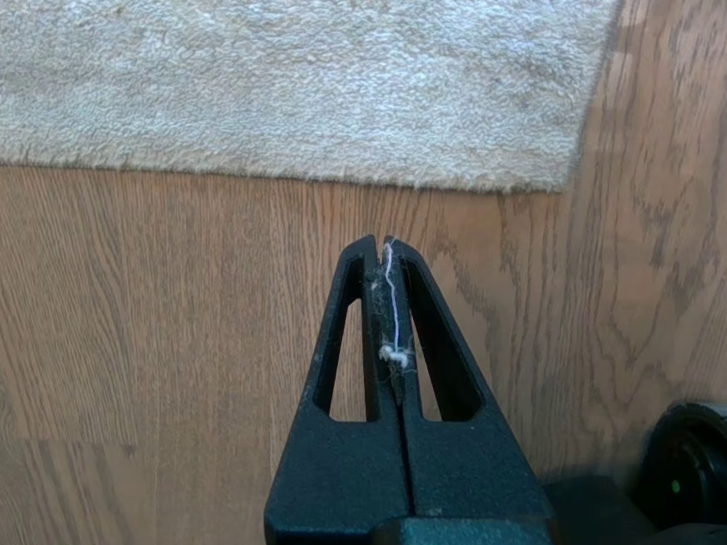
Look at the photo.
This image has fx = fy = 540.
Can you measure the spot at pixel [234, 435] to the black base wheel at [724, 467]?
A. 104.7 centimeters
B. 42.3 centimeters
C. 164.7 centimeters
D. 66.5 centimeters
B.
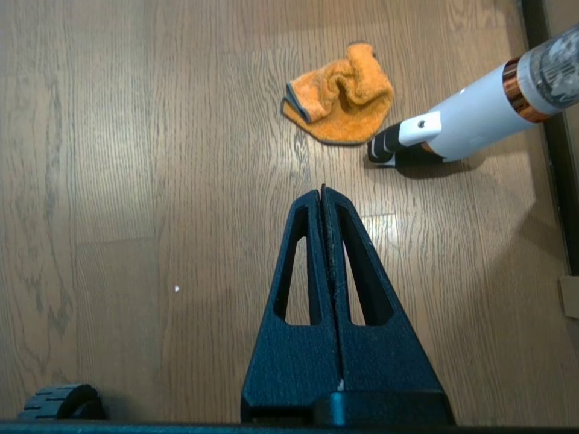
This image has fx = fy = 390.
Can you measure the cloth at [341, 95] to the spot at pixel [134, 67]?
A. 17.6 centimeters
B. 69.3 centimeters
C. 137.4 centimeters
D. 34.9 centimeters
D.
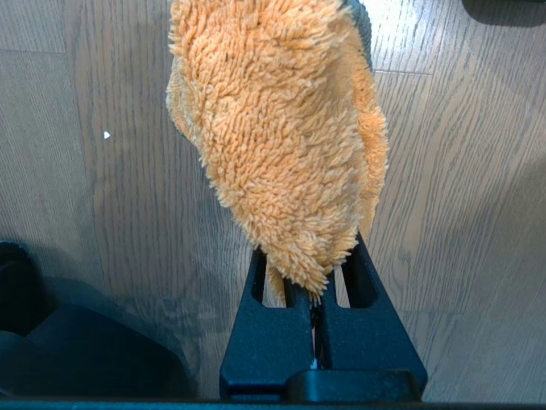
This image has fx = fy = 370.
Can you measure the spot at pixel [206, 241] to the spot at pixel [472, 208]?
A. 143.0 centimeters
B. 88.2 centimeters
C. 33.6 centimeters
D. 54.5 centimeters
C.
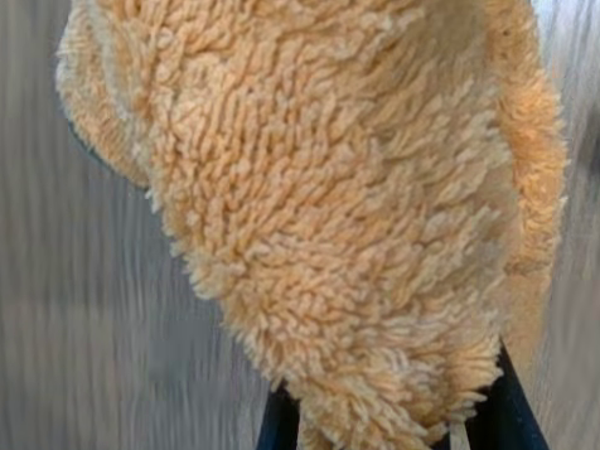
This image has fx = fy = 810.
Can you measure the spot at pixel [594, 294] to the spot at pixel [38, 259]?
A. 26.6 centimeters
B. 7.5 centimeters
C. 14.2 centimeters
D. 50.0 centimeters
A.
